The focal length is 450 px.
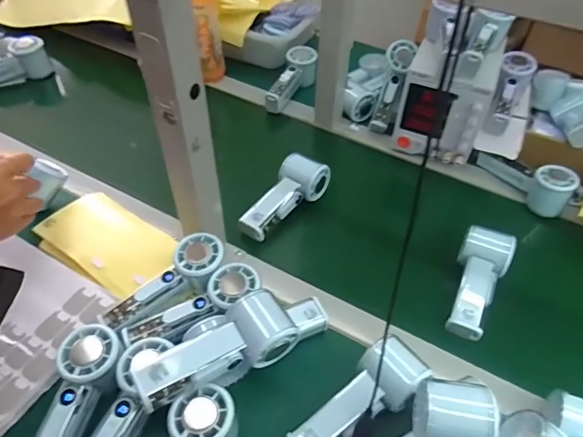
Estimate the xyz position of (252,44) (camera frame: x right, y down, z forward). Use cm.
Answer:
(-7.5, -34.0, 87.7)

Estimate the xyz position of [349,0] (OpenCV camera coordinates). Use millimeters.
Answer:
(86, -323, 658)

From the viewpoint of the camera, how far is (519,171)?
2.261ft

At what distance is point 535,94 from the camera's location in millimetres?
772

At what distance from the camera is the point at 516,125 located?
0.713 metres

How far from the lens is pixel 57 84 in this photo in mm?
949

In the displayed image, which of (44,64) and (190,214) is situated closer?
(190,214)

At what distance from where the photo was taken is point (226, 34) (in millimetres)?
861

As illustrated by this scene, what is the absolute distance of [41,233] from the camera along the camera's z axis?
61.1cm

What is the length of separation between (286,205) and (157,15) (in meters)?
0.327

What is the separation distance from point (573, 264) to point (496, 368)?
0.349 m

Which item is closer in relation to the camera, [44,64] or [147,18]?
[147,18]

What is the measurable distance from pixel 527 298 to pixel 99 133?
3.722ft

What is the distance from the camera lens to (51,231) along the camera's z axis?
0.611 meters

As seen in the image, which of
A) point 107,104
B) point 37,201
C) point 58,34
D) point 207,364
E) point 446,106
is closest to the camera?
point 207,364

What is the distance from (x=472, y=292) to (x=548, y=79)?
0.481 meters

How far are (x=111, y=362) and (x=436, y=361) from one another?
0.351 meters

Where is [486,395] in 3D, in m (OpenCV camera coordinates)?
(0.163, 0.148, 0.364)

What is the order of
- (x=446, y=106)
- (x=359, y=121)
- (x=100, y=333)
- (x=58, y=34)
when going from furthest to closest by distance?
(x=58, y=34) → (x=359, y=121) → (x=446, y=106) → (x=100, y=333)

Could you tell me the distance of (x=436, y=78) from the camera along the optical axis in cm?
64.1

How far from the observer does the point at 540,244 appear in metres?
1.122

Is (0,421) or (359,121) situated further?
(359,121)

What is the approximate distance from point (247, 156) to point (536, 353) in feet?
2.893
